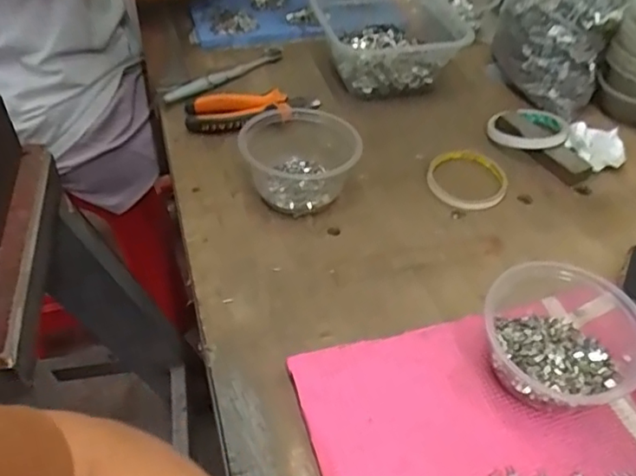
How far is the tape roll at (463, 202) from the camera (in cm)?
62.4
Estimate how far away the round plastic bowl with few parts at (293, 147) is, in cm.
58.8
